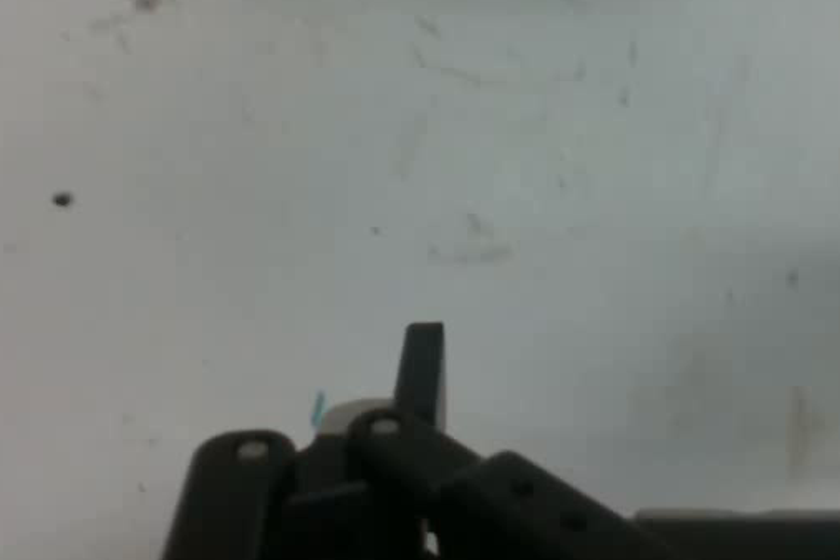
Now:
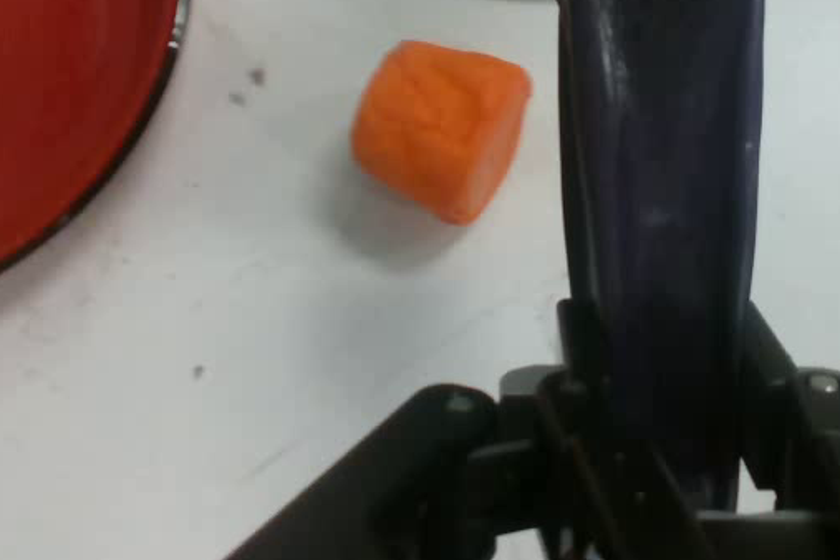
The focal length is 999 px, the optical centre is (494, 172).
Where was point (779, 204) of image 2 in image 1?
out of view
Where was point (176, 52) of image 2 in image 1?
out of view
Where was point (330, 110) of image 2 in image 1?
out of view
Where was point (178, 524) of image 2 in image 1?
out of view
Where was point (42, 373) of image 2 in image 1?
out of view
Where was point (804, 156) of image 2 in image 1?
out of view
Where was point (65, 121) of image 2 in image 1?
out of view
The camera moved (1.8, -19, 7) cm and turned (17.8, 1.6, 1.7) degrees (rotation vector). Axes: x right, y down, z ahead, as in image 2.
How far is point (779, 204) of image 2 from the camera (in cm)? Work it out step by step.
Same point in image 1: out of view, so can't triangulate
Depth by eye ≈ 37.8 cm
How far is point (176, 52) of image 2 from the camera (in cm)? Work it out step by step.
Same point in image 1: out of view, so can't triangulate
Depth by eye ≈ 36.1 cm
